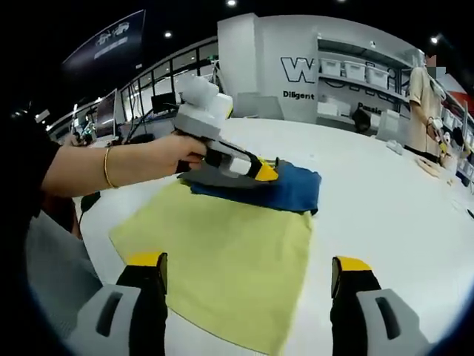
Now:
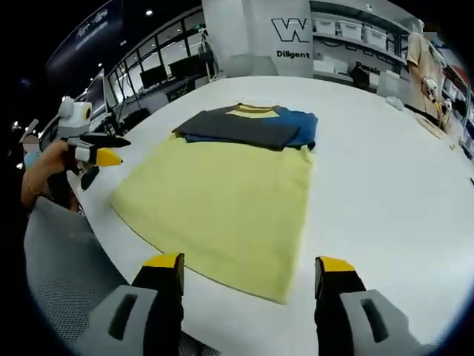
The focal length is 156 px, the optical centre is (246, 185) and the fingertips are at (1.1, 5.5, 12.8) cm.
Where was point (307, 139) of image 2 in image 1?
[311, 205]
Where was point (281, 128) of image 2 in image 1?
[286, 190]
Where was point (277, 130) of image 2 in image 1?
[281, 192]
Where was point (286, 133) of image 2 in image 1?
[291, 196]
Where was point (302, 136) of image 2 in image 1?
[306, 201]
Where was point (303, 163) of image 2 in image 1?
[304, 230]
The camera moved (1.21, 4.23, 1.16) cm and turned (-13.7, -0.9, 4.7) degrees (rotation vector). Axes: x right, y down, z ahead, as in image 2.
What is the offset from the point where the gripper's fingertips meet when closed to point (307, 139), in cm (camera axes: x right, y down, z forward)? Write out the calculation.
Match in image 1: (311, 205)
Lens distortion: too large to triangulate
Depth by eye ≈ 25.7 cm
Right of the camera ≈ 11.1 cm
Down from the camera ≈ -8.3 cm
From the fingertips = (right, down, depth) - fingertips = (11.1, -8.3, 25.7) - (1.1, 5.5, 12.8) = (10.0, -13.8, 12.9) cm
Between the fingers? no
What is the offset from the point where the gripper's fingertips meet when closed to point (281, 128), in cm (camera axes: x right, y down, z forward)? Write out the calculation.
Match in image 1: (286, 190)
Lens distortion: too large to triangulate
Depth by eye ≈ 30.4 cm
Right of the camera ≈ 7.4 cm
Down from the camera ≈ -11.9 cm
From the fingertips = (right, down, depth) - fingertips = (7.4, -11.9, 30.4) - (1.1, 5.5, 12.8) = (6.3, -17.4, 17.6) cm
Between the fingers? no
